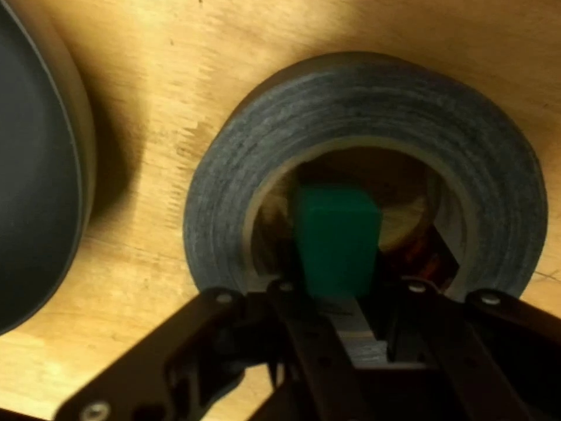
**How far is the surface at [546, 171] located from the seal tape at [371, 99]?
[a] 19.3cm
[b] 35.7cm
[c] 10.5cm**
[c] 10.5cm

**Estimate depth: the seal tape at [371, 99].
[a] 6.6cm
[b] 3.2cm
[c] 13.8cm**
[c] 13.8cm

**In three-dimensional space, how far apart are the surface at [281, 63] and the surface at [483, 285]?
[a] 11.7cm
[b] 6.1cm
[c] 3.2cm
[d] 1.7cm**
[a] 11.7cm

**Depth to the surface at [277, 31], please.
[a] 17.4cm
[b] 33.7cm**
[a] 17.4cm

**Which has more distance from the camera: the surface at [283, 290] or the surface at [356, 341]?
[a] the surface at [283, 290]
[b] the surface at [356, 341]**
[b] the surface at [356, 341]

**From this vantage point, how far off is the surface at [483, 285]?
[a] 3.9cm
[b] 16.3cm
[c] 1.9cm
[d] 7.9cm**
[b] 16.3cm

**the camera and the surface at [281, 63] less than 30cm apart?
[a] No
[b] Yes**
[b] Yes

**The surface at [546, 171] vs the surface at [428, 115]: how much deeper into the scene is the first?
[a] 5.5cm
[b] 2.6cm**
[a] 5.5cm

